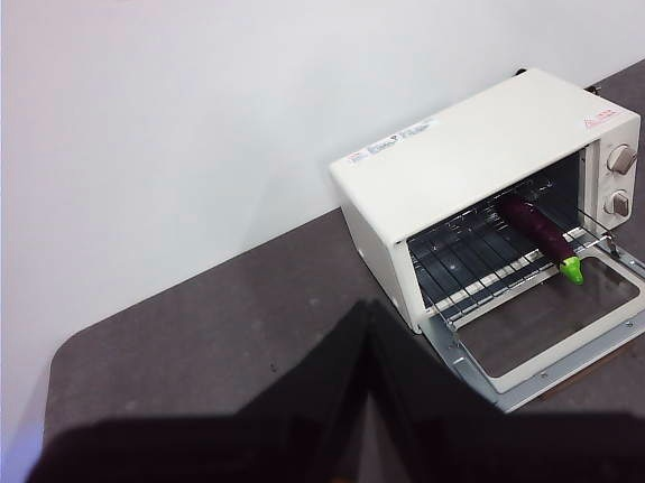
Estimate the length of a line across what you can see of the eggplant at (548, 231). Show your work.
Actual size ≈ 3.5 cm
Edges: (536, 245), (555, 224)
Apparent size = sqrt((555 - 536)^2 + (245 - 224)^2) = 28 px
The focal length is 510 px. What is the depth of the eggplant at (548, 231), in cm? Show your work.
Distance = focal length * actual size / apparent size = 510 * 3.5 / 28 = 63.8 cm
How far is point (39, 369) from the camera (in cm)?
91.4
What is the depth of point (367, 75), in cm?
88.0
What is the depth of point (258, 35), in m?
0.78
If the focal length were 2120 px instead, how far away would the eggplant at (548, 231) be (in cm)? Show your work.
Distance = focal length * actual size / apparent size = 2120 * 3.5 / 28 = 265.0 cm
